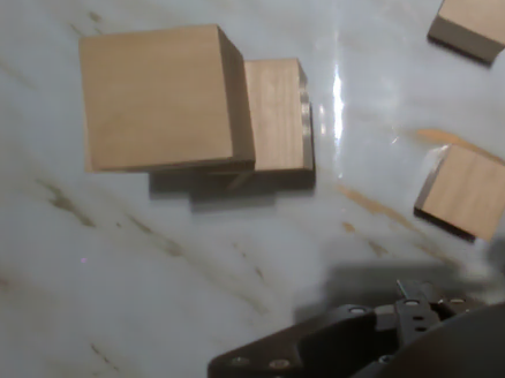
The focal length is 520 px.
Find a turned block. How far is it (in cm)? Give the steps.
Position in the image: (470, 183)
Endpoints: (451, 225), (483, 155)
Size in the image = sqrt((483 - 451)^2 + (225 - 155)^2) = 77 px
Actual size: about 5.0 cm
Depth = focal length * actual size / size in the image = 520 * 5.0 / 77 = 33.8 cm
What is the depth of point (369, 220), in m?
0.392
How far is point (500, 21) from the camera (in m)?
0.342
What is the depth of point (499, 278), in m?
0.387
